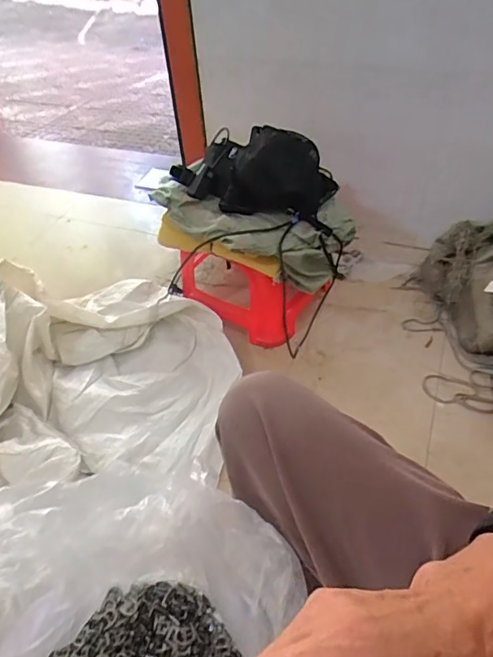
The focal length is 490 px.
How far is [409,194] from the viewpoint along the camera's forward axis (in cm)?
144.6

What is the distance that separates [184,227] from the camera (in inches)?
38.57

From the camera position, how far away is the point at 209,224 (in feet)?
3.116

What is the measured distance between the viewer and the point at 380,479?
0.416 m

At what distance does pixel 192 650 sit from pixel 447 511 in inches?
11.52

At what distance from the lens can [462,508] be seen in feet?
1.319

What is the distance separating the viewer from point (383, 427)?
3.207 ft

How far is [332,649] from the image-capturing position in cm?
20.5

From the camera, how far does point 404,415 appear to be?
1005 millimetres

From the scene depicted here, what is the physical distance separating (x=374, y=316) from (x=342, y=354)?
180 mm

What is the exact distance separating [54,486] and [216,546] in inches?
7.44

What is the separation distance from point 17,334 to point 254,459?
2.512 ft

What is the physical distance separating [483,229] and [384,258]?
0.946 ft

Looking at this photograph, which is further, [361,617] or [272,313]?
[272,313]

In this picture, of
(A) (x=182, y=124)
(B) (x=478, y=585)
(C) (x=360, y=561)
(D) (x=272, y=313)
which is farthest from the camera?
(A) (x=182, y=124)

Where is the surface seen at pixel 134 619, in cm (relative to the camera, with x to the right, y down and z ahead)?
(-11.8, 30.7, 51.2)

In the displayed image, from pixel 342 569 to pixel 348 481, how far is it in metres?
0.070

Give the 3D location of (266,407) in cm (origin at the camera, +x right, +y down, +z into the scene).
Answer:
(1.8, 7.1, 43.7)

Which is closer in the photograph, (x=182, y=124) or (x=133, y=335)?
(x=133, y=335)

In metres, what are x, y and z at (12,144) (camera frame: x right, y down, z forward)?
(-1.002, -0.789, 2.079)

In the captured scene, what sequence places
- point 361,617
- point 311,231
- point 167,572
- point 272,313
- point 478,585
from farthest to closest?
point 272,313 → point 311,231 → point 167,572 → point 478,585 → point 361,617

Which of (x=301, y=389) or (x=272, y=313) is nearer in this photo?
(x=301, y=389)

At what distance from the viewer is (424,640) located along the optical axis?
216 mm
